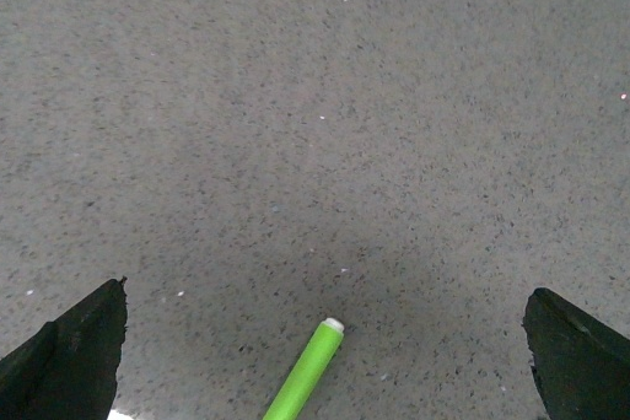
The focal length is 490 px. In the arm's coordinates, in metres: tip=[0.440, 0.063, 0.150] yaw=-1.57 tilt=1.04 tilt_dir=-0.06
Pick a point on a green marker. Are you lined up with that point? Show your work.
Green marker: at (295, 392)
Going straight down, the gripper lands at: (246, 405)
Error right in the image ≈ 0.026 m
Error up in the image ≈ 0.006 m
Image right, in the arm's axes = (cos(yaw), sin(yaw)) = (cos(-1.57), sin(-1.57)) = (0.001, -1.000)
Image up, in the arm's axes = (-sin(yaw), cos(yaw)) = (1.000, 0.001)
Move = error right × image right + error up × image up = 0.026 × (0.001, -1.000) + 0.006 × (1.000, 0.001) = (0.006, -0.026) m
Target = tip + move = (0.440, 0.063) + (0.006, -0.026) = (0.446, 0.037) m
Distance to move = √(0.006² + (-0.026)²) = 0.027 m
Lined up (within 0.02 m)? 0.027 ≥ 0.02, so no
